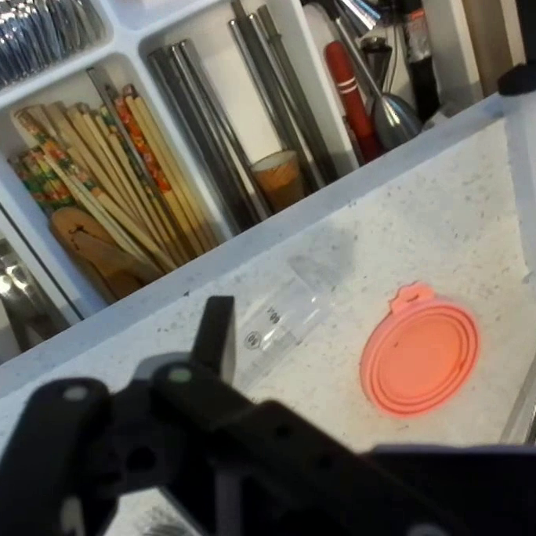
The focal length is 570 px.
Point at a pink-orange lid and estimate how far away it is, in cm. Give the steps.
Pixel: (420, 356)
Edge pixels: (384, 411), (452, 302)
Span in the image = sqrt((452 - 384)^2 + (411 - 302)^2) = 128 px
Actual span ≈ 9.1 cm
Depth = focal length * actual span / span in the image = 570 * 9.1 / 128 = 40.5 cm
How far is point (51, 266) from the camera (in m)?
0.42
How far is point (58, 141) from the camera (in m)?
0.42
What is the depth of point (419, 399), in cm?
41.6
